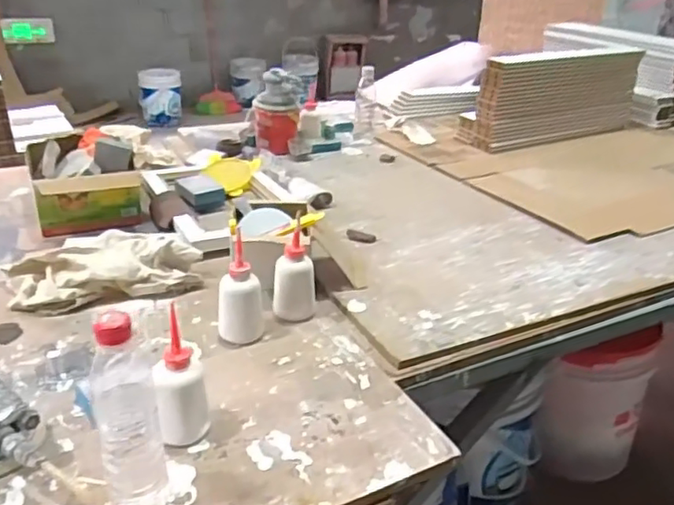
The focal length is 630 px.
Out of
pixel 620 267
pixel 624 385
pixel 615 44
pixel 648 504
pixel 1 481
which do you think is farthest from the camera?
pixel 615 44

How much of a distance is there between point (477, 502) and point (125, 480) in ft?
3.003

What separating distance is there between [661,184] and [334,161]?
2.689 feet

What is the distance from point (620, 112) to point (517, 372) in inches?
49.31

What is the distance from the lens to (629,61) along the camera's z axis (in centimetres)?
184.9

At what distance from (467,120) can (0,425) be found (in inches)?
55.96

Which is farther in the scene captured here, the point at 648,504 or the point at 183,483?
the point at 648,504

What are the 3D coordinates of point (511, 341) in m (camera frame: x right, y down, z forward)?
(0.273, 0.140, 0.982)

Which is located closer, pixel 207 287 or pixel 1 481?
pixel 1 481

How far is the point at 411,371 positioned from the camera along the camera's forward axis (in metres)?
0.883

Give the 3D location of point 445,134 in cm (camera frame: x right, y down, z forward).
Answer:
(31.7, -34.7, 184.2)

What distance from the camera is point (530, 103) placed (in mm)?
1663

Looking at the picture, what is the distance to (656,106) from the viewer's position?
78.15 inches

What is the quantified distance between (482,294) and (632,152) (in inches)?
40.57

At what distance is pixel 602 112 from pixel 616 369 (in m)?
0.884

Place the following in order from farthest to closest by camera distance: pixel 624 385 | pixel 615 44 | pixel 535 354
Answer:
pixel 615 44, pixel 624 385, pixel 535 354

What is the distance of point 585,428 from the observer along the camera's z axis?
1.433 metres

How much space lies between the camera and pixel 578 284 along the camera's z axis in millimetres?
1084

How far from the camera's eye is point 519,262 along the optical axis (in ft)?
3.786

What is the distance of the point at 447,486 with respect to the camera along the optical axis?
1.263 m

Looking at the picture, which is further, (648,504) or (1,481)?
(648,504)

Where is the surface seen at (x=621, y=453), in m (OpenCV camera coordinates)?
(0.670, 0.474, 1.480)

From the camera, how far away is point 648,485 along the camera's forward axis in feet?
5.135
